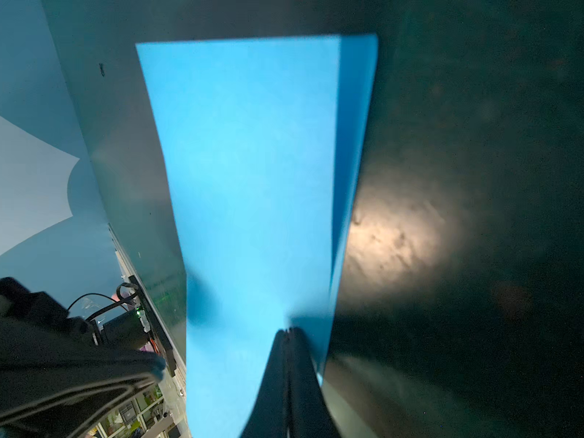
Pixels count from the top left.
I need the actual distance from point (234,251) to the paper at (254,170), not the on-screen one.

1.6 inches or so.

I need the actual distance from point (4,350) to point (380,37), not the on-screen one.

6.5 inches or so.

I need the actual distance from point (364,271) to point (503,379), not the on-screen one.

1.2 inches or so.

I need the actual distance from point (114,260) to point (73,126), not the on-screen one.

13.0 inches or so.

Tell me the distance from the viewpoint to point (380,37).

Around 1.6 inches.

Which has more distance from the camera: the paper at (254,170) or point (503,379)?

I think the paper at (254,170).

